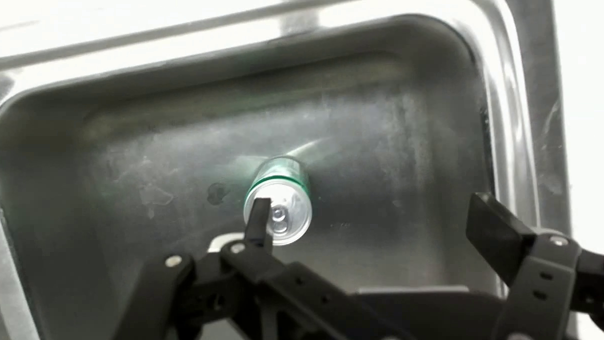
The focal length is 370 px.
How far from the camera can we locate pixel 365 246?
369 millimetres

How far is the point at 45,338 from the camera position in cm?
24.9

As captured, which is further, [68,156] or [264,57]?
[68,156]

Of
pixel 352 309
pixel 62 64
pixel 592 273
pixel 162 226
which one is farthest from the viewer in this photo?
pixel 162 226

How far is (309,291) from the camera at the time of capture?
0.292 ft

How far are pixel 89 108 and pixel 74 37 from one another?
105mm

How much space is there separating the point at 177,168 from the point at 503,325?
13.39 inches

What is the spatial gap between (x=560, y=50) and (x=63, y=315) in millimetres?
410

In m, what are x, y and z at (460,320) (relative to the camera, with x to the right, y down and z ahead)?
(0.038, 0.036, 0.088)

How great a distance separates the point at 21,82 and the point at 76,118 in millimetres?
81

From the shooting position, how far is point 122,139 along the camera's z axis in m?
0.363

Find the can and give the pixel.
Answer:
(293, 209)

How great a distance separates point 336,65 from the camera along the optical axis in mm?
339

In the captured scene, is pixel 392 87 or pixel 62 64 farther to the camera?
pixel 392 87

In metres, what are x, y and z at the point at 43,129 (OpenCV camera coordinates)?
(-0.194, -0.030, 0.276)

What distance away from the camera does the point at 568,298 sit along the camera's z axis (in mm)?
86

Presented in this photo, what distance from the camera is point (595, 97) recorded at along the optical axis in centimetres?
26.7

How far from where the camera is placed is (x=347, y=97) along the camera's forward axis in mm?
345
